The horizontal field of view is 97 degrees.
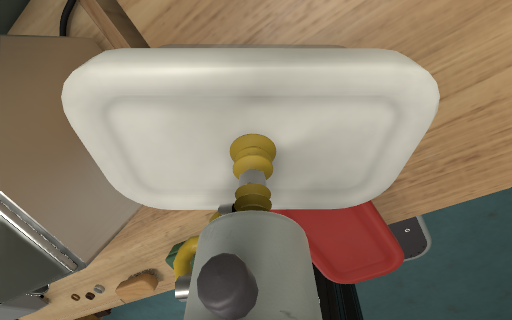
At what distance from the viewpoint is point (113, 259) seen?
458 mm

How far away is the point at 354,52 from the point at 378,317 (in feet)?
6.972

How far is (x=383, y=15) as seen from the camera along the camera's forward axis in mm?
213

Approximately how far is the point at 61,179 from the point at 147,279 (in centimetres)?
33.5

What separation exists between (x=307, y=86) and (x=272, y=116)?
22 mm

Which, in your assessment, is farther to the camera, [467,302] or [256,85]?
[467,302]

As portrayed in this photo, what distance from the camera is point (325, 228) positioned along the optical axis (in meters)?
0.257

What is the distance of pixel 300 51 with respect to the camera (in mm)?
95

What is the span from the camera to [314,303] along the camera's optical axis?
2.37 inches

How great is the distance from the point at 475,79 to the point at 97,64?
0.314 meters

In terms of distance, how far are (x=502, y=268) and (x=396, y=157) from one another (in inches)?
73.40

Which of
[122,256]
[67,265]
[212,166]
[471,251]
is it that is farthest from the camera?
[471,251]

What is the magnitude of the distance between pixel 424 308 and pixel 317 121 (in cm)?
206.6

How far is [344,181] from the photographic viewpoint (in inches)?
5.44

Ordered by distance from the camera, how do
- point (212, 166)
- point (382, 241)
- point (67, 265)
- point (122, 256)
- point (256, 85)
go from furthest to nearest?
point (122, 256), point (382, 241), point (67, 265), point (212, 166), point (256, 85)

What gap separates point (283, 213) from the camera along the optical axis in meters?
0.254

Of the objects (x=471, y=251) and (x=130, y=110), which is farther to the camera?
(x=471, y=251)

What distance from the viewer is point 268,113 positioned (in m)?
0.105

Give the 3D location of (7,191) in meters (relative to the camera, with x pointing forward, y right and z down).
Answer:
(0.140, -0.154, 0.019)

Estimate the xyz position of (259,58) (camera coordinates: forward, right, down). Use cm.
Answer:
(8.9, 0.1, -4.0)

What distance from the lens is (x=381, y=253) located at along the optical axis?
0.857 ft

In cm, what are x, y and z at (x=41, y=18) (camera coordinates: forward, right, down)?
(26.4, -25.0, -16.5)

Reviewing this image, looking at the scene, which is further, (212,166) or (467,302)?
(467,302)
